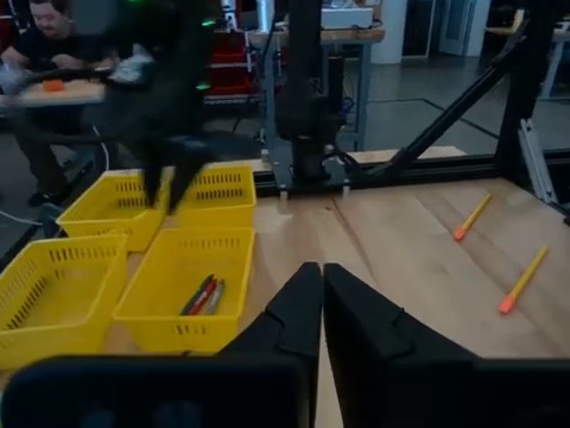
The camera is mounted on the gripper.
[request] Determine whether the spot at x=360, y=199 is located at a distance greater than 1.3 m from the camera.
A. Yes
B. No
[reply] B
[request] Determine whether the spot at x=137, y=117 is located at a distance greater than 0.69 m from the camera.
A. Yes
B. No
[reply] B
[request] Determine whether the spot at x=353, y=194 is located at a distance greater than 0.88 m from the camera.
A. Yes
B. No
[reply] B
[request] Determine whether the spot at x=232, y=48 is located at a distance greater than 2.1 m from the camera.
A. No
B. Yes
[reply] B
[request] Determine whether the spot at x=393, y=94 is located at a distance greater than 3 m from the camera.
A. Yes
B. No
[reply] A
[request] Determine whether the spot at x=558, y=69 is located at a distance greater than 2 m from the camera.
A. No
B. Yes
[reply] B
